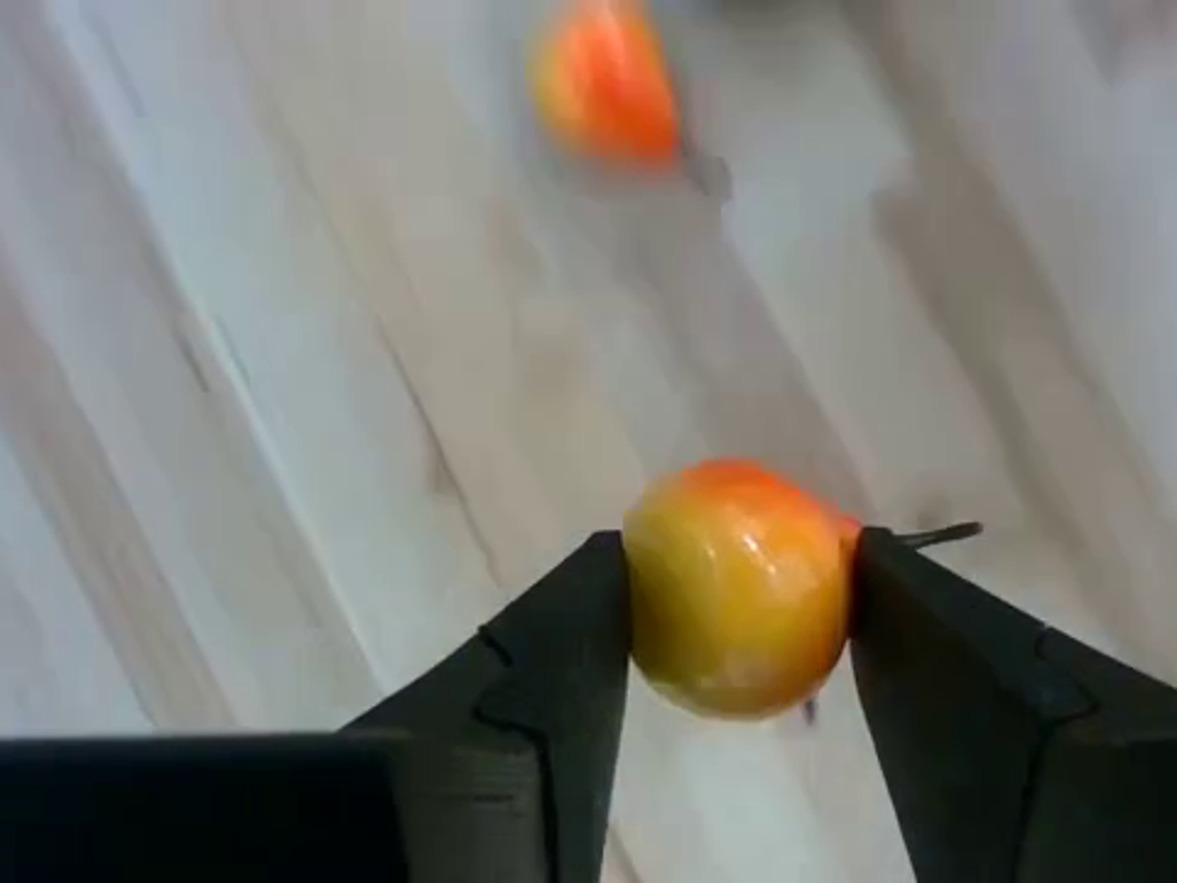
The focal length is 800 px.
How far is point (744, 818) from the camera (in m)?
0.194
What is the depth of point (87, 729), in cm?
22.6
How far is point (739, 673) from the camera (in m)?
0.095
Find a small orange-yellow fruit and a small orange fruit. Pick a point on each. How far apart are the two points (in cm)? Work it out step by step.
Small orange-yellow fruit: at (739, 548), depth ≈ 9.4 cm
Small orange fruit: at (597, 69), depth ≈ 16.4 cm
Gap across the image ≈ 9.2 cm
Depth gap = 16.4 - 9.4 = 7.0 cm
Distance = √(gap across the image² + depth gap²) = √(9.2² + 7.0²) = 11.6 cm
